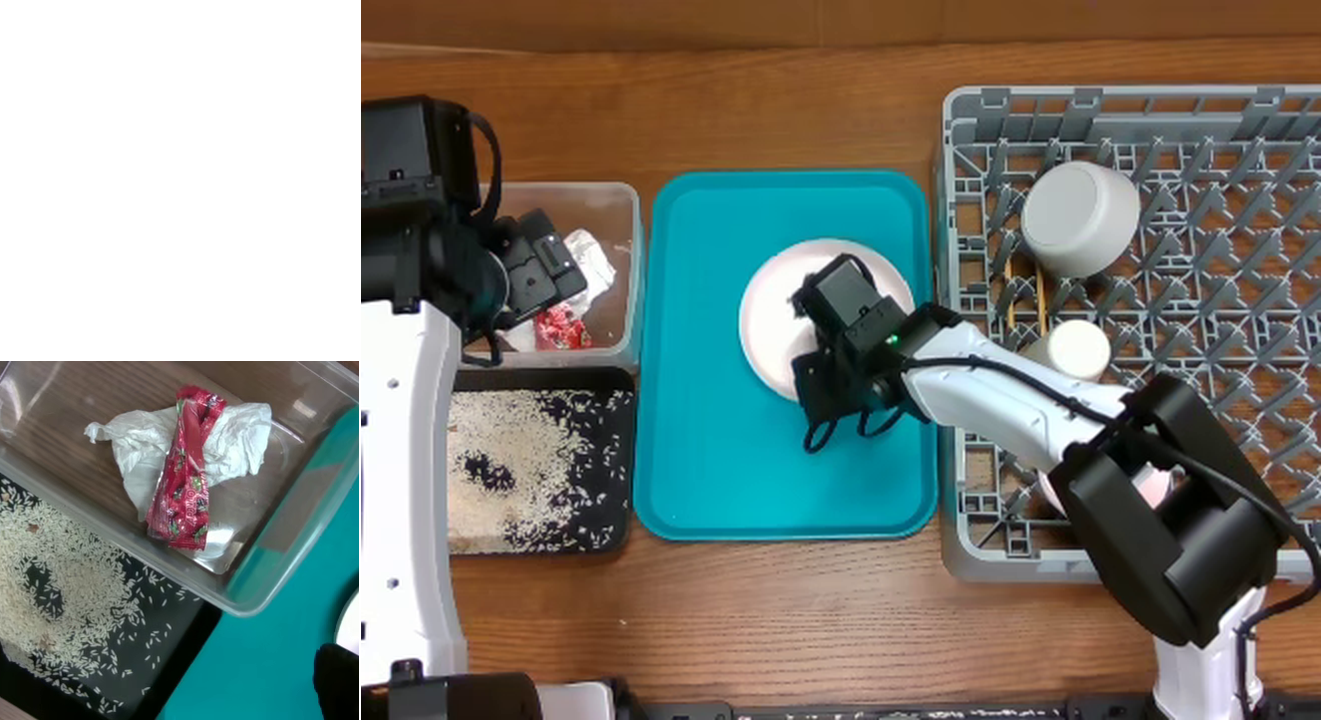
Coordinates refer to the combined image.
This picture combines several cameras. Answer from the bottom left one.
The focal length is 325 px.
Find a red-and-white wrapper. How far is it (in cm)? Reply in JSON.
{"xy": [186, 472], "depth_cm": 25.8}
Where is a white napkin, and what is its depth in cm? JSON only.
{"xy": [132, 445], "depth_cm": 26.5}
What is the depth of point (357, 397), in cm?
22.8
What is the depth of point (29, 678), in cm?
32.3
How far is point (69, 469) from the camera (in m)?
0.316
